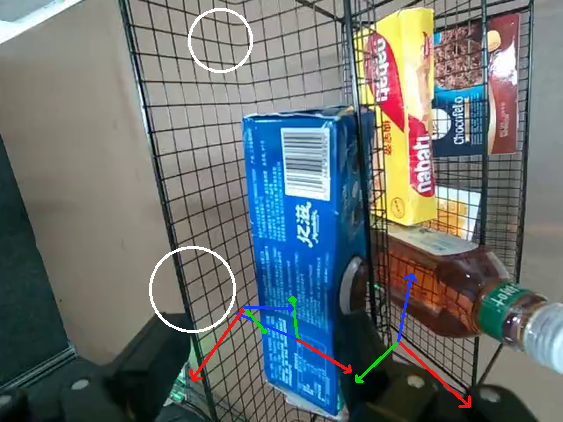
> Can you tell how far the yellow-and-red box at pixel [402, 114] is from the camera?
About 31.7 cm
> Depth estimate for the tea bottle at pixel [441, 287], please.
About 26.7 cm
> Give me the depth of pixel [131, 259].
About 102.4 cm
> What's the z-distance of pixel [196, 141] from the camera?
About 75.4 cm
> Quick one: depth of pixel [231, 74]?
About 66.3 cm
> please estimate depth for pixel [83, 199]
About 107.3 cm
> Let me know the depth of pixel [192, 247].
About 86.2 cm
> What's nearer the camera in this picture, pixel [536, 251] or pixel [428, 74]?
Pixel [428, 74]
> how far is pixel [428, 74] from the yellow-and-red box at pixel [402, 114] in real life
About 4.1 cm
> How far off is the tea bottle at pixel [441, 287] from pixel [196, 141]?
About 62.2 cm
